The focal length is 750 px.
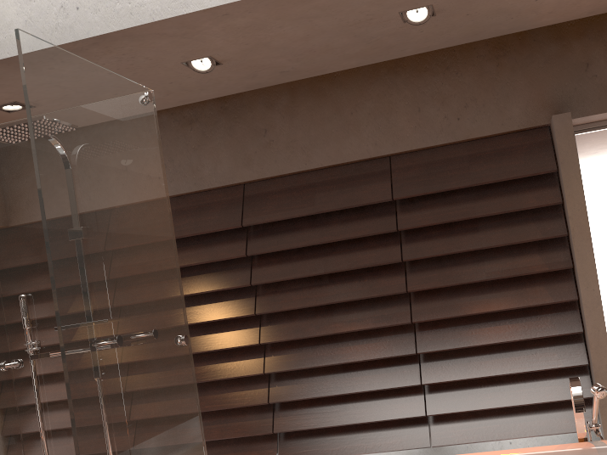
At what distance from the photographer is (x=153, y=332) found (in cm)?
297

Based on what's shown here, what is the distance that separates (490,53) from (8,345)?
3095mm

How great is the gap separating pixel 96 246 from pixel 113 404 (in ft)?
1.81

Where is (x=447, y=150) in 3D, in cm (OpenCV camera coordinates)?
(89, -47, 462)

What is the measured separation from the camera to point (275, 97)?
488 cm

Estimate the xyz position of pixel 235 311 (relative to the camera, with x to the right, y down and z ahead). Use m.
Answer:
(-0.44, 0.54, 4.84)

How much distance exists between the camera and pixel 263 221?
15.7 feet

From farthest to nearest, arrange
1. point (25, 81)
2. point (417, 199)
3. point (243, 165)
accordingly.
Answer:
point (243, 165), point (417, 199), point (25, 81)

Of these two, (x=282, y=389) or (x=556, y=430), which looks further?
(x=282, y=389)

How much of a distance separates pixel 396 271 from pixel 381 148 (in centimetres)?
76

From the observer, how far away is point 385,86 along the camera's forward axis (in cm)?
469

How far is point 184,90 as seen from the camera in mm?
4480

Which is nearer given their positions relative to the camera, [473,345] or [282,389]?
[473,345]

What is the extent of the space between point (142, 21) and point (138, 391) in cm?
163

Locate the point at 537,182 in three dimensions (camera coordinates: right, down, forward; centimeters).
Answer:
(139, -27, 440)

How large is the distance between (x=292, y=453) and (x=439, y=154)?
2089 mm

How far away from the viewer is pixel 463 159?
4.55 meters

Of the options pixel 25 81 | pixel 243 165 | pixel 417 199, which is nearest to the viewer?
pixel 25 81

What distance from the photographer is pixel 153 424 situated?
2841mm

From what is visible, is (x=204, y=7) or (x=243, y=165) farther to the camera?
(x=243, y=165)

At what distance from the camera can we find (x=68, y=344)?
95.9 inches

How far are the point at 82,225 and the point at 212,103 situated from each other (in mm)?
2510

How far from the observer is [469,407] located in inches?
173
